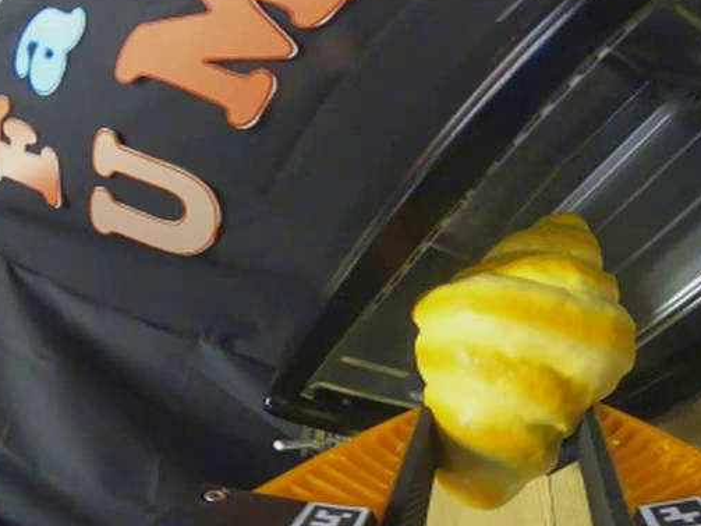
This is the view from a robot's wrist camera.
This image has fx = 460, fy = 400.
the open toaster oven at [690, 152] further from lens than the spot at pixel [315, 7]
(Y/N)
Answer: N
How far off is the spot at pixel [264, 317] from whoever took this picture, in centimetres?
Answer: Close to 105.6 centimetres.
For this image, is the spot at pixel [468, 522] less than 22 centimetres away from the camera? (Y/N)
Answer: N
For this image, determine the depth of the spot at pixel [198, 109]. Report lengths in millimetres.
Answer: About 730 millimetres.
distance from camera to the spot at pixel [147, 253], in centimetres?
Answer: 98.8 centimetres, roughly.
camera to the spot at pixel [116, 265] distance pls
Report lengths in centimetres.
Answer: Approximately 104.1 centimetres.
